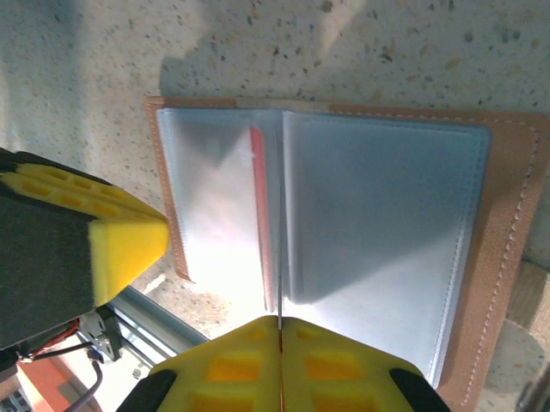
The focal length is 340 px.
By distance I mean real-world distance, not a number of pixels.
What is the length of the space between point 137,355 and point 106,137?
0.749ft

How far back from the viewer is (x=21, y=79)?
0.256 meters

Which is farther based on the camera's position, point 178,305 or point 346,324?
point 178,305

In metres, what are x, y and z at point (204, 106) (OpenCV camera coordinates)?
(-0.031, -0.045, 0.146)

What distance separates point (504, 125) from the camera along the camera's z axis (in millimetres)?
85

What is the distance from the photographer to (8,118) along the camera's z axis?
0.998 ft

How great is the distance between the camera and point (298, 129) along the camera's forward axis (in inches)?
4.62

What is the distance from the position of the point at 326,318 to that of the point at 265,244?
0.131 feet

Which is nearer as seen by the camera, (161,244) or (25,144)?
(161,244)

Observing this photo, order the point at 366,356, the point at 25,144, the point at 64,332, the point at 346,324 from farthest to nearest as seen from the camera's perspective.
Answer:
1. the point at 64,332
2. the point at 25,144
3. the point at 346,324
4. the point at 366,356

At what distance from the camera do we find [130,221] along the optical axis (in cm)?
13.0

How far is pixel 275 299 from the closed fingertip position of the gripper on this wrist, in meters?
0.065

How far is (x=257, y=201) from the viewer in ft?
0.458

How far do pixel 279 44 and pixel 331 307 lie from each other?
0.101 meters

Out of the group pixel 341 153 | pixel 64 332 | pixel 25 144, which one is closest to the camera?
pixel 341 153

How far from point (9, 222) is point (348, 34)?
121 millimetres

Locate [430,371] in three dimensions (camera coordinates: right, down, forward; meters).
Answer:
(0.053, 0.056, 0.115)

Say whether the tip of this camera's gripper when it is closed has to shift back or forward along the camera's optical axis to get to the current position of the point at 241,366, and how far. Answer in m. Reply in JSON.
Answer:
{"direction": "back", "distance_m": 0.022}

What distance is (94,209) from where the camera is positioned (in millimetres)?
131

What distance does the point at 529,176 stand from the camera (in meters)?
0.085

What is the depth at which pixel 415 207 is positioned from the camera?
0.337 feet

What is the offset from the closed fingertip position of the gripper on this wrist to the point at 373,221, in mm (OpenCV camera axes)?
(31, -31, 19)

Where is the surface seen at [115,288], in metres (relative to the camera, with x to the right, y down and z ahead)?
(-0.062, 0.031, 0.129)

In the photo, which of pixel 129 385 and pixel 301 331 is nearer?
pixel 301 331

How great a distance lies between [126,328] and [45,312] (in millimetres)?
225

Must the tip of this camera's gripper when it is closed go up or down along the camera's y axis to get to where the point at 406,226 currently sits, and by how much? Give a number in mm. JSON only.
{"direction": "up", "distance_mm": 29}
